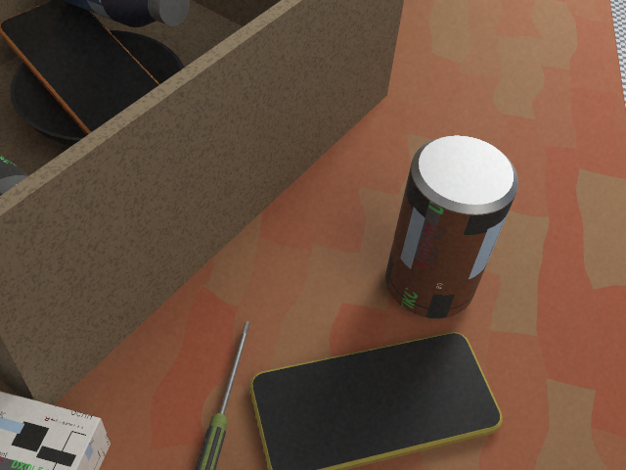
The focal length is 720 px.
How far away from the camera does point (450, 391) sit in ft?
1.54

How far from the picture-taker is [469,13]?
0.76 m

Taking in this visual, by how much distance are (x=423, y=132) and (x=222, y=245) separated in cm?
21.5

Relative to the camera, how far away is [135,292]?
470mm

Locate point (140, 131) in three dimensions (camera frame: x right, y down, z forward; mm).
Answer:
(-93, -55, 388)

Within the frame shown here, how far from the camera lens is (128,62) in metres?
0.59

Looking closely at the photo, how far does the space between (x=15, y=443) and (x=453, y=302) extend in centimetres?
28.6

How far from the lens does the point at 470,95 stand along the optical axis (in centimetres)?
67.3

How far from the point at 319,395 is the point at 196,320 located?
0.10 meters

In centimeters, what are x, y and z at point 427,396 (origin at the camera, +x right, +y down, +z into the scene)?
(7.4, 10.4, 46.7)

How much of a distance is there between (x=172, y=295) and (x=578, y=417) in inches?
11.33

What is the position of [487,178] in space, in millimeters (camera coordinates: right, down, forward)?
(105, -34, 435)

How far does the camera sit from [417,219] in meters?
0.45

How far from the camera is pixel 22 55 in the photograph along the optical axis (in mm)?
582

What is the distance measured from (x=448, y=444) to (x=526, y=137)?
1.003 ft

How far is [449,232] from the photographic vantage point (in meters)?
0.44

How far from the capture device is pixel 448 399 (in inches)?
18.39
